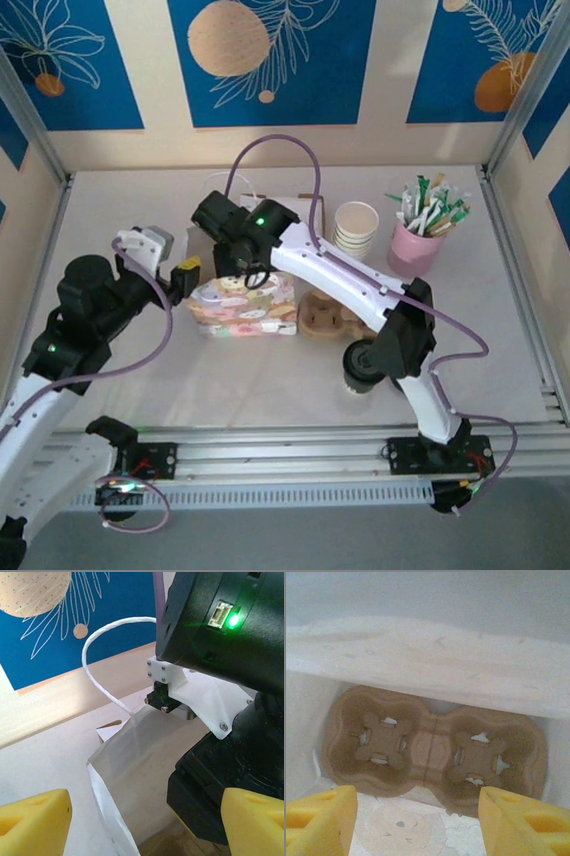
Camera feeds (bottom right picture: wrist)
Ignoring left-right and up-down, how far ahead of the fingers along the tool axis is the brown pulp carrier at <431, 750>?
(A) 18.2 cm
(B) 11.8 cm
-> B
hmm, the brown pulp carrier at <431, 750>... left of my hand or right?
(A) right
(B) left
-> A
